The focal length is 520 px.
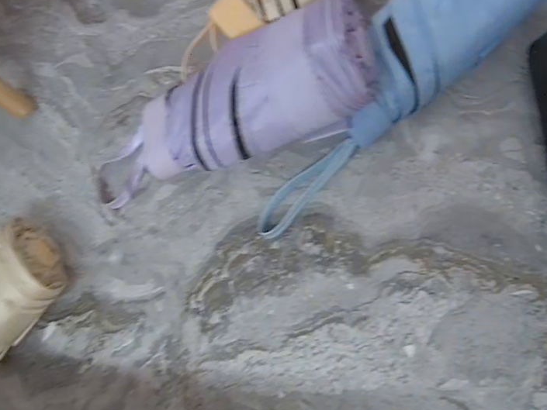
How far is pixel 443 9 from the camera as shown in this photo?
0.957 feet

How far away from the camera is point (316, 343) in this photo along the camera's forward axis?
1.008 ft

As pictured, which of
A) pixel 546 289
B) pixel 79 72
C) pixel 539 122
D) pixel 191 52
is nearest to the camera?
pixel 546 289

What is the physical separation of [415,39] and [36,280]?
0.27 metres

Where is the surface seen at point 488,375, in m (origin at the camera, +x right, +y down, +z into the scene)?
(0.115, 0.085, 0.272)

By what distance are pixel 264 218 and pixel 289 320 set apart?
0.207ft

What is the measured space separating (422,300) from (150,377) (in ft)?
0.58

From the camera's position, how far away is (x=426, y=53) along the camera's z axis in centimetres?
28.4

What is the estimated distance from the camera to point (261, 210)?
0.34m

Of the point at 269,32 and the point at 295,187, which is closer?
the point at 269,32

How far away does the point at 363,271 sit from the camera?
1.015ft

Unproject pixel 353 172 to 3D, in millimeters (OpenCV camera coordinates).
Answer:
(51, -20, 328)

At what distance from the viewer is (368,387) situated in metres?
0.29

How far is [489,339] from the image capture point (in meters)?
0.28

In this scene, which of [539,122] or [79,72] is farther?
[79,72]

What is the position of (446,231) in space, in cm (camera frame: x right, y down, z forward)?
(10.1, 1.4, 29.9)

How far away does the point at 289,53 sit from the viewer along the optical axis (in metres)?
0.29

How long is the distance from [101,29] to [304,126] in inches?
9.25

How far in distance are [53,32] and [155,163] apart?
184mm

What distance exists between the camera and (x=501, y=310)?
0.28 meters

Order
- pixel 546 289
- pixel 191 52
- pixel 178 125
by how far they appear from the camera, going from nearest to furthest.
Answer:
pixel 546 289 → pixel 178 125 → pixel 191 52

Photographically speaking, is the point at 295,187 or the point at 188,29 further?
the point at 188,29

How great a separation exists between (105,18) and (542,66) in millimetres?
339
